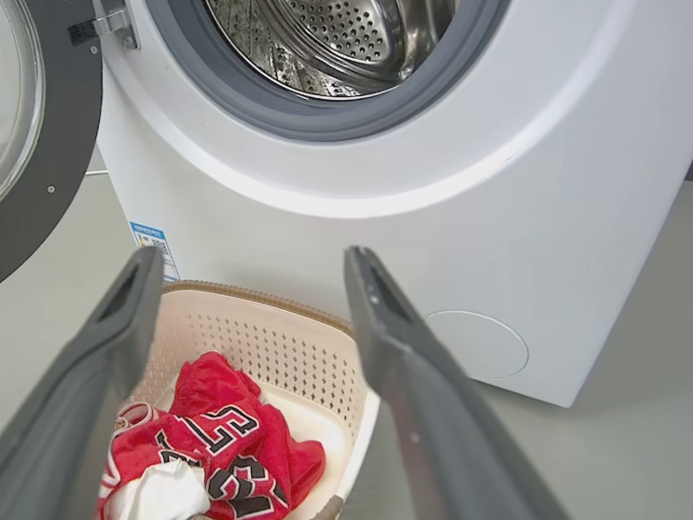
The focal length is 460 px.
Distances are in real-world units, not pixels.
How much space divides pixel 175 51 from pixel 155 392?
41.8 centimetres

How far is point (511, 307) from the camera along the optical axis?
50.5cm

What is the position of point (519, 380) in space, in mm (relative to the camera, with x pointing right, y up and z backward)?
(188, -134, -574)

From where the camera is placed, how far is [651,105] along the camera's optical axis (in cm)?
34.4

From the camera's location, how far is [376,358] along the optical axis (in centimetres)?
9.3

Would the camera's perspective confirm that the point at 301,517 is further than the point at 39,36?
Yes

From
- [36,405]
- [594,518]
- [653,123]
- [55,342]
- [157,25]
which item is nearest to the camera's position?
[36,405]

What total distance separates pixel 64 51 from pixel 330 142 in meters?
0.284

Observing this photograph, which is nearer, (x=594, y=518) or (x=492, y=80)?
(x=492, y=80)

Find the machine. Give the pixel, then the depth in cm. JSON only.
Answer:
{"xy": [492, 183], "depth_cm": 41.9}

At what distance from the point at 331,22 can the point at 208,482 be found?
2.289 ft

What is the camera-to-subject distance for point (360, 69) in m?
0.782

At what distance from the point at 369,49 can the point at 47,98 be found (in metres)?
0.530

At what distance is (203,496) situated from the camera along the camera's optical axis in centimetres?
35.7

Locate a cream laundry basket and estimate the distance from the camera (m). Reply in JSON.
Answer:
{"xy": [259, 323], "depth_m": 0.554}

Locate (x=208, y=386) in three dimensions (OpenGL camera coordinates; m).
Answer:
(-0.167, -0.154, -0.547)

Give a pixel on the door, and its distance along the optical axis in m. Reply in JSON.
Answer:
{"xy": [62, 136], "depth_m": 0.424}

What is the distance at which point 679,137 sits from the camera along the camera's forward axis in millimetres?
353

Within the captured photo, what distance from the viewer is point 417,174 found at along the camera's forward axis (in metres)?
0.457

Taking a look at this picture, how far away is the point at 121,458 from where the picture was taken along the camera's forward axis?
371mm
